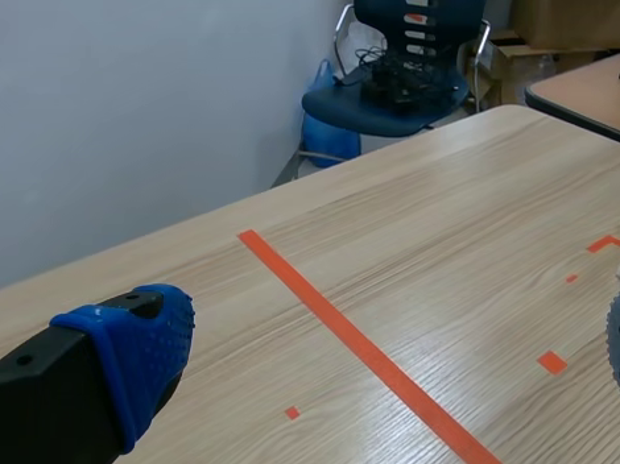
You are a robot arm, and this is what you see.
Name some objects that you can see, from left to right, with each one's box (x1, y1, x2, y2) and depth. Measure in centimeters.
1. blue plastic bag: [302, 59, 361, 167], 214.3 cm
2. black cable bundle: [356, 46, 455, 113], 166.5 cm
3. cardboard box: [496, 45, 598, 104], 241.2 cm

